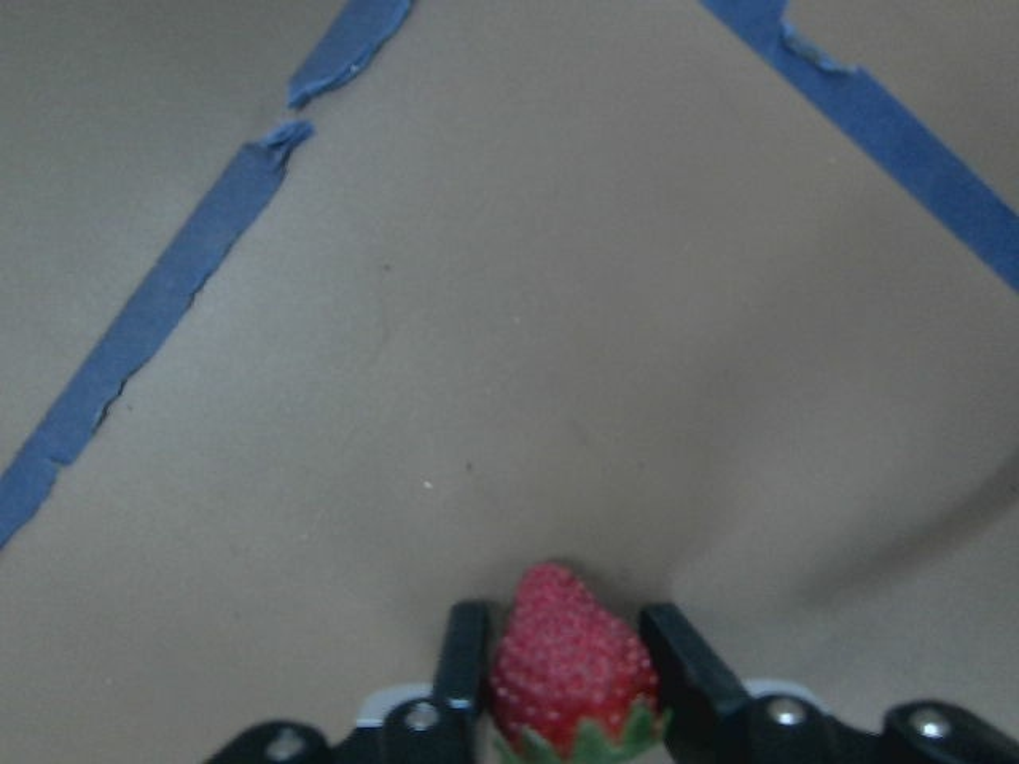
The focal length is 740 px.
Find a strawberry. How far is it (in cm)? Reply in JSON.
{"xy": [575, 680], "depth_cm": 12.8}
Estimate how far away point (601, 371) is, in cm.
14.2
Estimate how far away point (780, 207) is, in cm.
13.4
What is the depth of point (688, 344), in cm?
14.0
